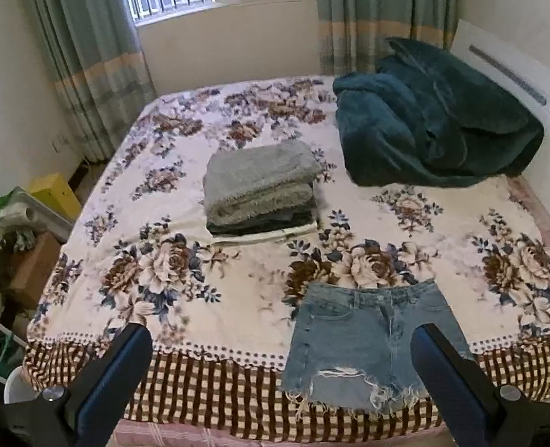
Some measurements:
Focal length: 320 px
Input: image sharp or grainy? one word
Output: Grainy
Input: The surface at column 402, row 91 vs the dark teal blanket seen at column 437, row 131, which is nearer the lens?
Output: dark teal blanket seen at column 437, row 131
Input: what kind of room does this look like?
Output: It looks like a bedroom with curtains by a barred window.
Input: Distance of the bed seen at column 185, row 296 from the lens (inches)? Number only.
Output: 33.5
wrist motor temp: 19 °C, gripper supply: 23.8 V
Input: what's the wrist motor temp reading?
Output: 19 °C
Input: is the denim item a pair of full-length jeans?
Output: No, it's cut short with a frayed hem.
